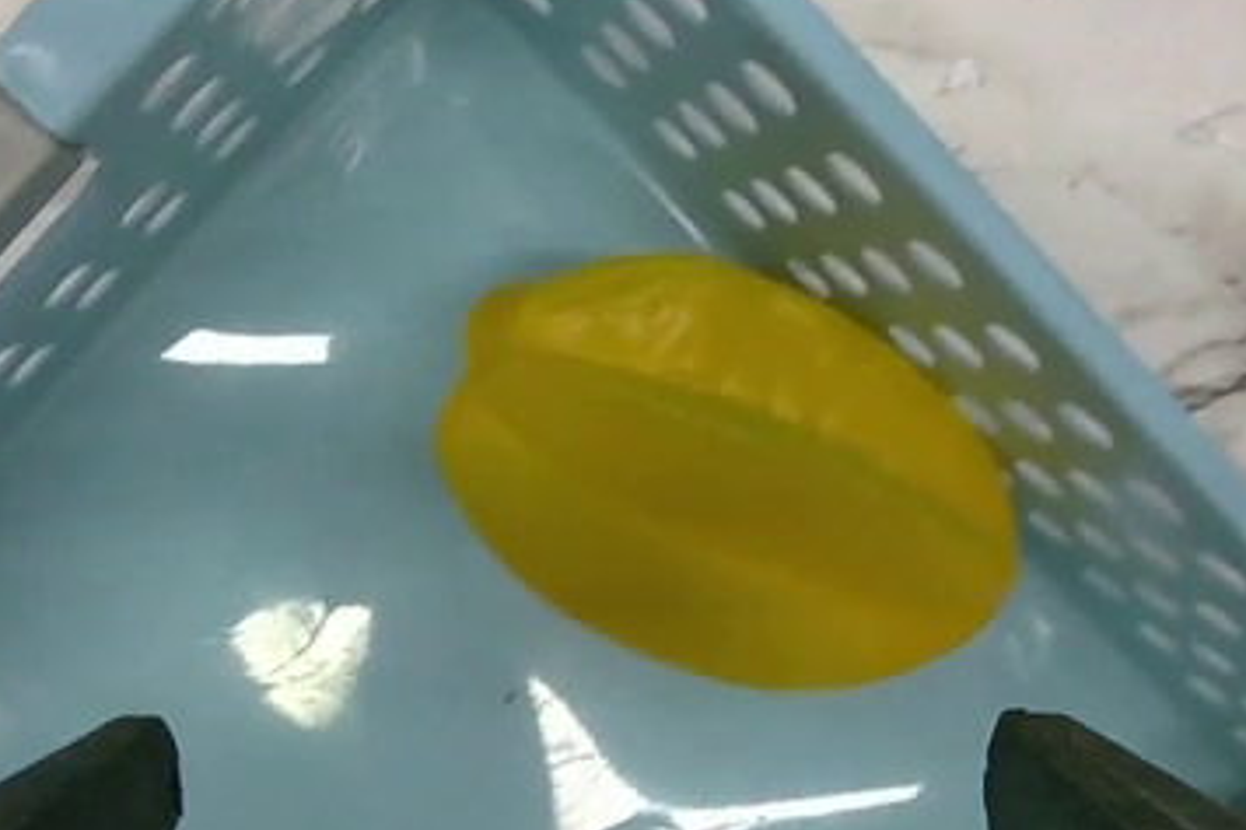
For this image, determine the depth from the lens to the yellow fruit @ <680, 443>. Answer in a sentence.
The distance between the lens and the yellow fruit @ <680, 443> is 19.3 centimeters.
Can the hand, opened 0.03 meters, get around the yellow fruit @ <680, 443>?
no
